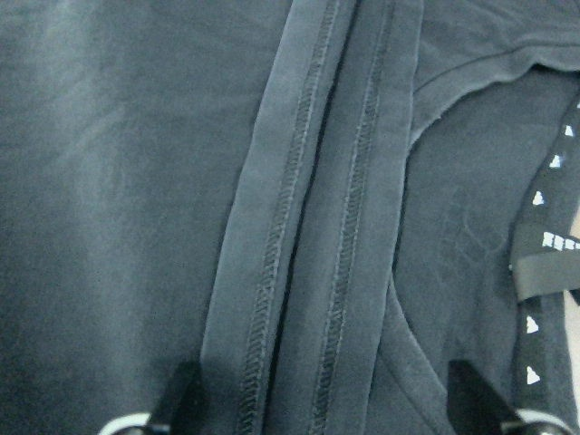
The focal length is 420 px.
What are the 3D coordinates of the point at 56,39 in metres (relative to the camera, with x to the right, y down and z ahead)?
(-0.100, -0.076, 0.179)

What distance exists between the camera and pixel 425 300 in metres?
0.165

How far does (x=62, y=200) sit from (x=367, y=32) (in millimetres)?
160

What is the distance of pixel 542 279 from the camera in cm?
17.2

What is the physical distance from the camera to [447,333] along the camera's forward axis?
16.1cm

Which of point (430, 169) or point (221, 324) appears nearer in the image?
point (221, 324)

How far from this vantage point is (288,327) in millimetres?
153

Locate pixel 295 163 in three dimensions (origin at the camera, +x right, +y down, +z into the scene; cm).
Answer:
(0.2, -2.2, 17.5)

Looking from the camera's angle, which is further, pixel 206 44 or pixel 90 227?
pixel 206 44

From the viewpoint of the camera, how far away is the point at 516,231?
182 millimetres

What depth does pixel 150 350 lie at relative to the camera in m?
0.142

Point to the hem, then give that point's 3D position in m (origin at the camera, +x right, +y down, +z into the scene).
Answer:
(317, 227), at (0.011, 0.004, 0.167)

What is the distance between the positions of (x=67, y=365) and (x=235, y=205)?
80 mm

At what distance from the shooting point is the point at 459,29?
0.224 meters

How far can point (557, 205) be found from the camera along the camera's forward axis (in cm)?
18.9

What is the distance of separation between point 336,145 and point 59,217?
0.373 feet

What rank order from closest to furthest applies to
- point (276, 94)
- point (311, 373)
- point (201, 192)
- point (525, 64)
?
point (311, 373)
point (201, 192)
point (276, 94)
point (525, 64)

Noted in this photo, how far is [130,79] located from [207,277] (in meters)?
0.092
